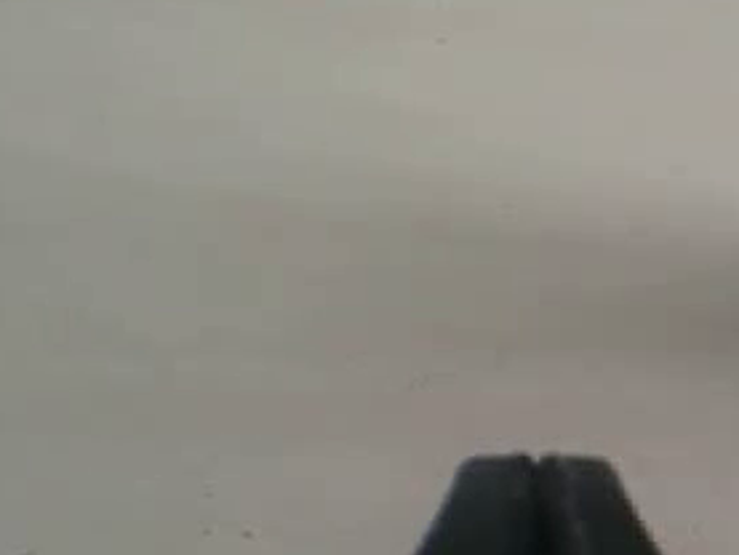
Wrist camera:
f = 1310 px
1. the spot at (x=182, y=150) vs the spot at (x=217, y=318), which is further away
the spot at (x=182, y=150)
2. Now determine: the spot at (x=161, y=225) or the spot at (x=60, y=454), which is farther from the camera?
the spot at (x=161, y=225)
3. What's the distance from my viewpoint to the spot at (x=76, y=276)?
~42.0 centimeters
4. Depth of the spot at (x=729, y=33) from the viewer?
~55.1 centimeters
